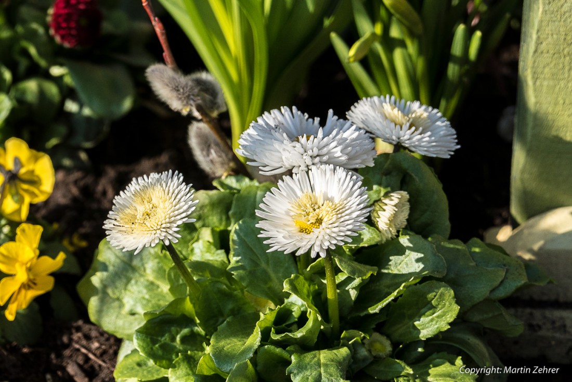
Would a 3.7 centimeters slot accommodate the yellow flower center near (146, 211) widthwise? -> Yes
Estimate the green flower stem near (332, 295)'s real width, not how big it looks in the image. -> 0.4 centimeters
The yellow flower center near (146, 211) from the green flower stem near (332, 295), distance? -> 8.0 centimeters
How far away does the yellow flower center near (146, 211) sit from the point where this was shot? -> 33.6 centimeters
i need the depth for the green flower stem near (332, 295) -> 34.9 centimeters
